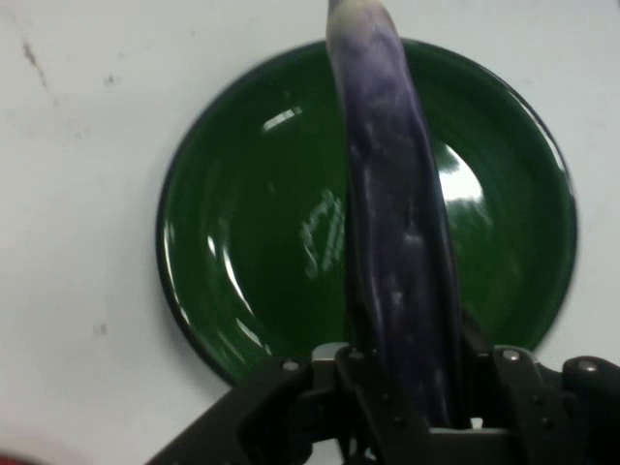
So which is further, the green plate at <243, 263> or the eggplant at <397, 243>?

the green plate

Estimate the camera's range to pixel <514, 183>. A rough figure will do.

34 cm

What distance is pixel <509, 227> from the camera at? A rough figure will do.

34 cm

